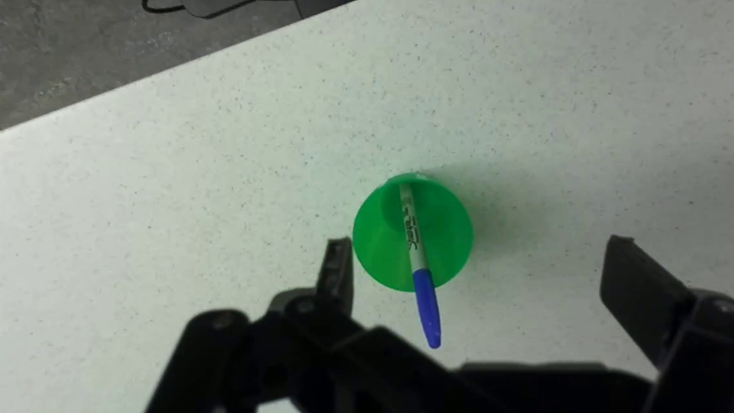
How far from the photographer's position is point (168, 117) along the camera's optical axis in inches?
15.10

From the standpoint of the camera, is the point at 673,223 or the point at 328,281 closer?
the point at 328,281

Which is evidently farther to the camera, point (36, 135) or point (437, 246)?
point (36, 135)

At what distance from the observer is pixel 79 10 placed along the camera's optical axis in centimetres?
126.0

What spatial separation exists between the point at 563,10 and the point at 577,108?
0.236ft

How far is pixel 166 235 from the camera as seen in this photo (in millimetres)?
412

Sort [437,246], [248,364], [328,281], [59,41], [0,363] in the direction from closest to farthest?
[248,364]
[328,281]
[437,246]
[0,363]
[59,41]

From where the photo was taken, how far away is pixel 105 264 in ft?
1.394

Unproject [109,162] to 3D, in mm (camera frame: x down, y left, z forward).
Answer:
(-36, 211, 398)

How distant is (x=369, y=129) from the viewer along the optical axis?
371mm

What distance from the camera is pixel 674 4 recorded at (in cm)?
32.7

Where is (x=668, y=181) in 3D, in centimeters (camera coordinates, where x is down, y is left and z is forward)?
(-2.0, -23.4, 36.1)

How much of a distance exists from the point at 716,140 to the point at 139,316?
19.60 inches

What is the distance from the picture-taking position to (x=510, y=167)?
36.9cm

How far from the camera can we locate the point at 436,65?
35.3 centimetres

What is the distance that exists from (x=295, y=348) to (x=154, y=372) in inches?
15.80

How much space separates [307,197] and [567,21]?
23.8cm

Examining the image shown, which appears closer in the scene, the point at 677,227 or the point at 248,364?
the point at 248,364

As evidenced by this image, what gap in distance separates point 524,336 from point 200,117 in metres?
0.325

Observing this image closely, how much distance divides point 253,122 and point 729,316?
13.14 inches

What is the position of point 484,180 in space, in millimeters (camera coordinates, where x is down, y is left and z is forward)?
(-21, -93, 374)

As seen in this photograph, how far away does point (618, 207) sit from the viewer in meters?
0.370

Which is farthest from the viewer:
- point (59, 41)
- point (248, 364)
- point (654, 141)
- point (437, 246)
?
point (59, 41)
